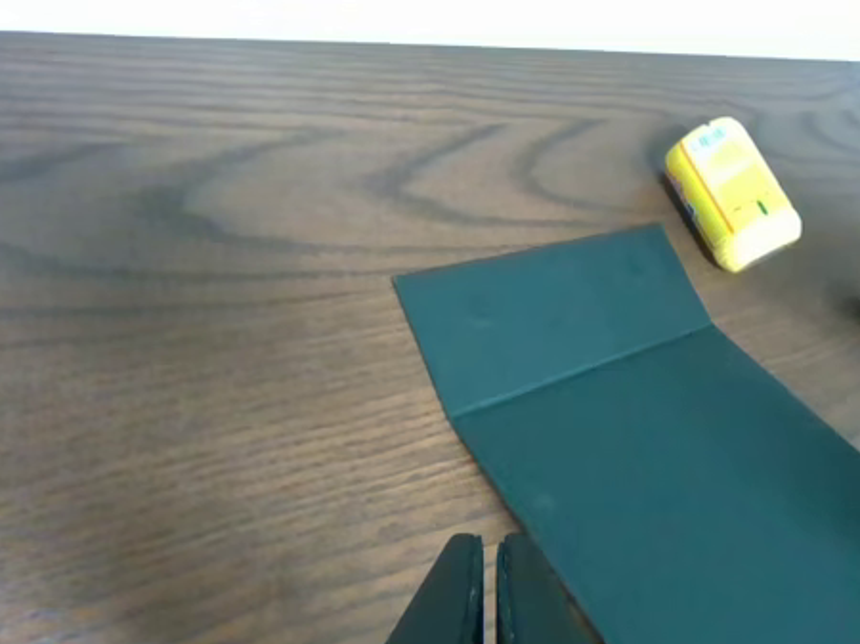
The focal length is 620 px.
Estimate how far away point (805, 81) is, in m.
0.596
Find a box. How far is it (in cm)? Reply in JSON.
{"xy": [673, 459], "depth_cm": 30.7}
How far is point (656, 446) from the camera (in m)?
0.312
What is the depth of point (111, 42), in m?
0.305
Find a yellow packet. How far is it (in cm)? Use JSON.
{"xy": [731, 192], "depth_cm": 40.1}
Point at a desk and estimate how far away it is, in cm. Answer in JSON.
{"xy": [159, 287], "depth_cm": 26.9}
